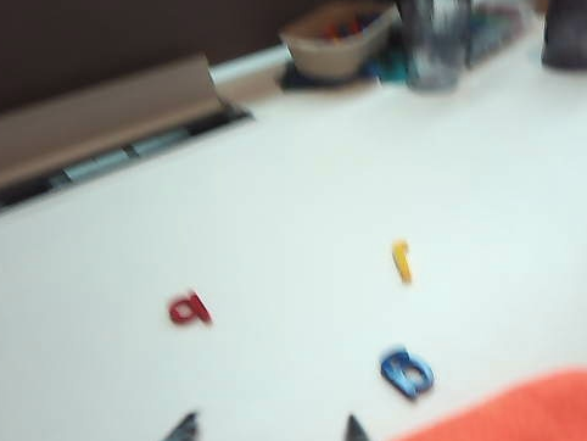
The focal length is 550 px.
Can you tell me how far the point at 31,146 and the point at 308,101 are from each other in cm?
30.6

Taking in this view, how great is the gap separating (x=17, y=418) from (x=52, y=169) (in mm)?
319

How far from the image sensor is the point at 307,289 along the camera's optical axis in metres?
0.39

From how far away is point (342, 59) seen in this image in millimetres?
661

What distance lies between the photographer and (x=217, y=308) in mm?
383

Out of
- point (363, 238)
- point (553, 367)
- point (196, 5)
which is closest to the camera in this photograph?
point (553, 367)

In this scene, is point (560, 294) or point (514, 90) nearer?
point (560, 294)

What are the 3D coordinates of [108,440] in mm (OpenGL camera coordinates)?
(-99, -119, -308)

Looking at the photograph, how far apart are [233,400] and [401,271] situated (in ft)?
0.48

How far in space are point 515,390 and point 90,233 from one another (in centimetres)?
35.5

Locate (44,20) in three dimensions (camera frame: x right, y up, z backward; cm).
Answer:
(-25.6, 20.7, -58.7)

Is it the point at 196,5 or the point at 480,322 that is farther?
the point at 196,5

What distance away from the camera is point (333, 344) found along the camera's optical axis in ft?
1.13

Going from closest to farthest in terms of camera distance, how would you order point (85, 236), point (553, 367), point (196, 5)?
point (553, 367) → point (85, 236) → point (196, 5)

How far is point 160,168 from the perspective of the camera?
0.56 meters

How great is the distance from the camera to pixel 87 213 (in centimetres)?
50.6

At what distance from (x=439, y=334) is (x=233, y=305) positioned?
0.458 ft

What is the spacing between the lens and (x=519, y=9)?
2.568 ft

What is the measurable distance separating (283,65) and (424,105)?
24.2cm

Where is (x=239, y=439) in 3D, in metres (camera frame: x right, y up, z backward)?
(-0.029, -0.116, -0.297)

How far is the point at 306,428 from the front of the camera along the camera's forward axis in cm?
29.8

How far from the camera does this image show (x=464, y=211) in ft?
1.46

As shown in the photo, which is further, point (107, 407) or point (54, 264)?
point (54, 264)
